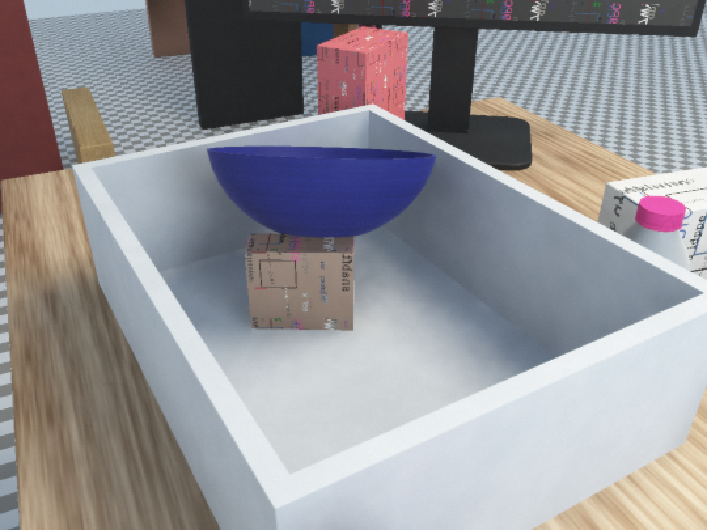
What's the distance to the box at x=300, y=282 from the camera position in cm? Digits only.
Answer: 54.4
Need depth of the monitor at x=475, y=3 from the camera. Report lengths in cm. Digits only.
Answer: 83.0
How much distance separates the camera from pixel x=210, y=183 in cm? Digits only.
Answer: 62.9
